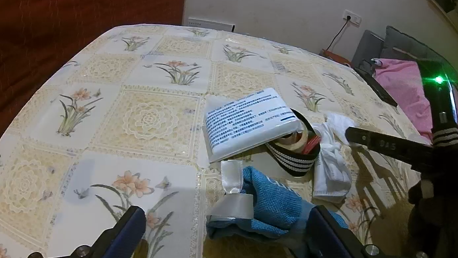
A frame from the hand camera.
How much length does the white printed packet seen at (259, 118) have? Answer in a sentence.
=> The span of the white printed packet seen at (259, 118) along its longest direction is 7.7 centimeters.
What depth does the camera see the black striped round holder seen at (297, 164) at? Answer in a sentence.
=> The black striped round holder seen at (297, 164) is at a depth of 17.8 centimeters.
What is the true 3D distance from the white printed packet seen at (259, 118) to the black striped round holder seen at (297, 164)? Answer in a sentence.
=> In the real scene, the white printed packet seen at (259, 118) and the black striped round holder seen at (297, 164) are separated by 5.6 centimeters, point to point.
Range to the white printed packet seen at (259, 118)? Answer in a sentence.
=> From where the picture was taken, the white printed packet seen at (259, 118) is about 16.7 centimeters away.
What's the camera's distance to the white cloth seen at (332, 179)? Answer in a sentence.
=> The white cloth seen at (332, 179) lies at roughly 16.4 centimeters from the camera.
